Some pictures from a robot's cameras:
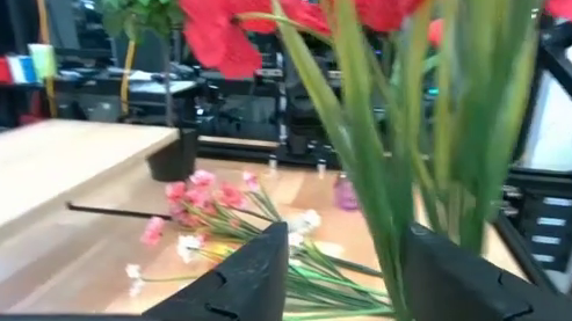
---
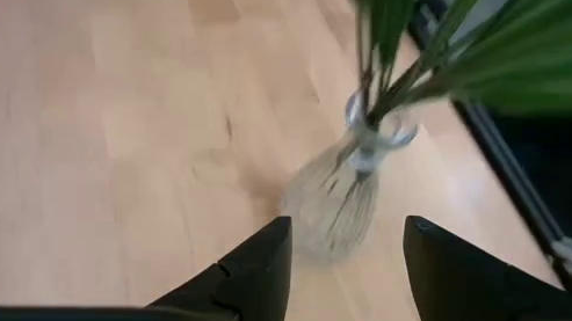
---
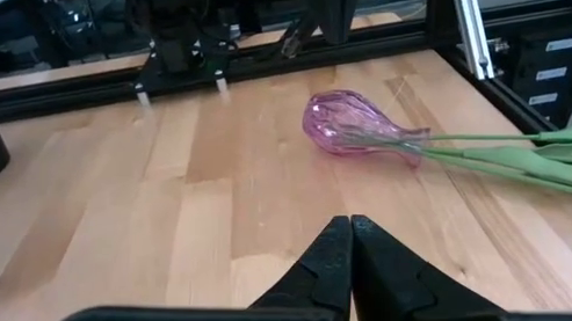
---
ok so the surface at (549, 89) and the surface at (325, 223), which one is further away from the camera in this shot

The surface at (549, 89).

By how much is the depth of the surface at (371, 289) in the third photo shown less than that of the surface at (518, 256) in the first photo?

0.437 m.

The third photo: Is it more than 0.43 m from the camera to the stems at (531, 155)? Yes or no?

No.

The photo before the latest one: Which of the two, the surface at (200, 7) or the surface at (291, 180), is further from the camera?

The surface at (200, 7).

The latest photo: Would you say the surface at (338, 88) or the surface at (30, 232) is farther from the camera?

The surface at (338, 88).

